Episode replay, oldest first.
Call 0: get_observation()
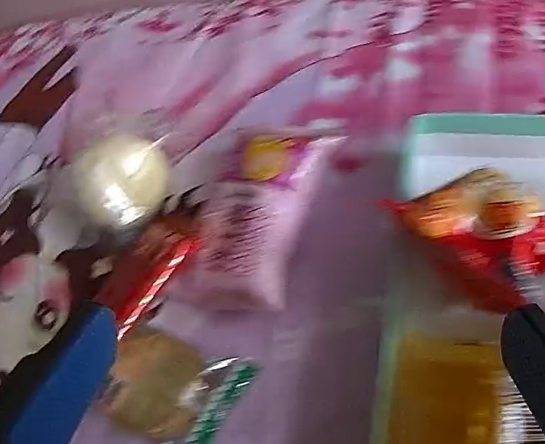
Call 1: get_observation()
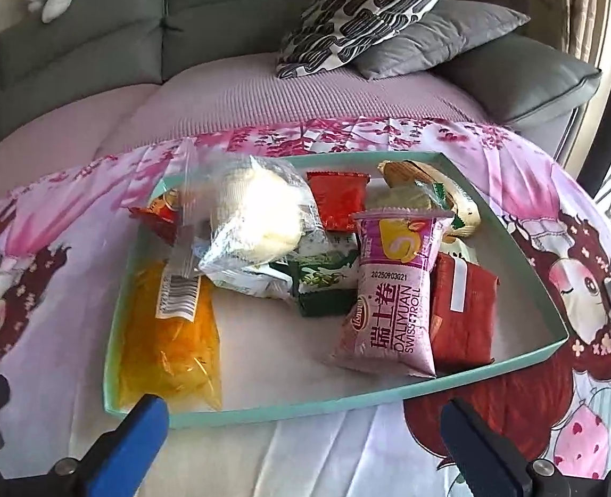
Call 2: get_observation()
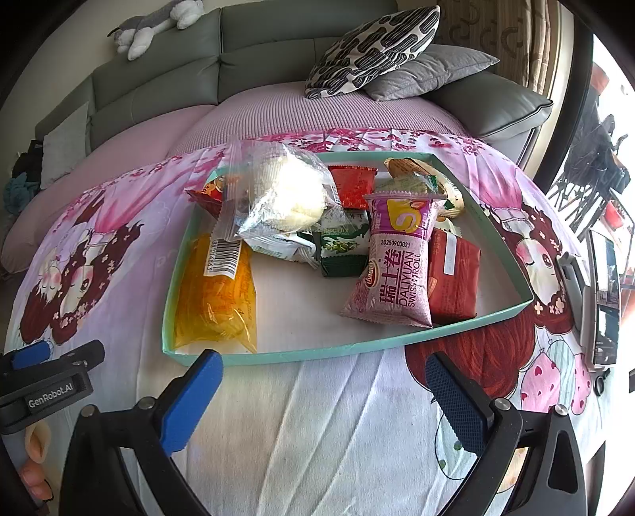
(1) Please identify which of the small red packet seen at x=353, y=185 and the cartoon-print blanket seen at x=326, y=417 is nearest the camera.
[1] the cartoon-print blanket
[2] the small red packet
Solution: 1
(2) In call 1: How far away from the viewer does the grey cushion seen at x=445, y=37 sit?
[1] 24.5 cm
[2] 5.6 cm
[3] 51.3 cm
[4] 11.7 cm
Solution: 3
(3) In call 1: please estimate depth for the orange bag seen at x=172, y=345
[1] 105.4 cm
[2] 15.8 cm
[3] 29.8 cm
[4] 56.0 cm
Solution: 2
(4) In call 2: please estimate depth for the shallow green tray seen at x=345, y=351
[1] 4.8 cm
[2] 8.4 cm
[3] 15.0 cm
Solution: 3
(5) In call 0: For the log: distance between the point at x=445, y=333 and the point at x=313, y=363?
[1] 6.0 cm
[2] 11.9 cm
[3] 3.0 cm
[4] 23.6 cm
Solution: 1
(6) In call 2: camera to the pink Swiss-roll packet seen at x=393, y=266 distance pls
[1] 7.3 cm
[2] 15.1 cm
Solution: 2
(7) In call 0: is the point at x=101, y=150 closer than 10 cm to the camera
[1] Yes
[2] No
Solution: 2
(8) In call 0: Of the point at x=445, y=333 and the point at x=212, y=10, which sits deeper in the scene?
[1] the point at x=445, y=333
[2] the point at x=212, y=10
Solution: 2
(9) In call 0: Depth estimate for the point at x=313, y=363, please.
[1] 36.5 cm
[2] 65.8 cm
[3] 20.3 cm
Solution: 3
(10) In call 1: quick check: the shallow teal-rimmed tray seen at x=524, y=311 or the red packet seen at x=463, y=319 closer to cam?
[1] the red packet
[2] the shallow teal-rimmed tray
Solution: 1
